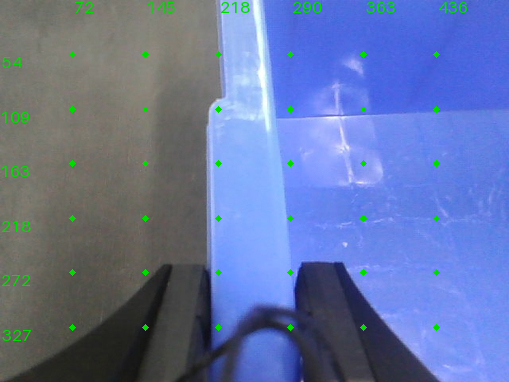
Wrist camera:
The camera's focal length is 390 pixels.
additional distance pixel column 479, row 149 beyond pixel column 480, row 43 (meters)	0.06
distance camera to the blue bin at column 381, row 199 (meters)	0.30
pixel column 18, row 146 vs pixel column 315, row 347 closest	pixel column 315, row 347
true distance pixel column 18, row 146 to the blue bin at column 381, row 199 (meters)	0.44
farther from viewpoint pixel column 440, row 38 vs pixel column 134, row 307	pixel column 440, row 38
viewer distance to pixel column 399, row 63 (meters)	0.28
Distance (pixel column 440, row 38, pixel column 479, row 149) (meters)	0.11
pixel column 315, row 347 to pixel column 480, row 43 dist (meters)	0.26
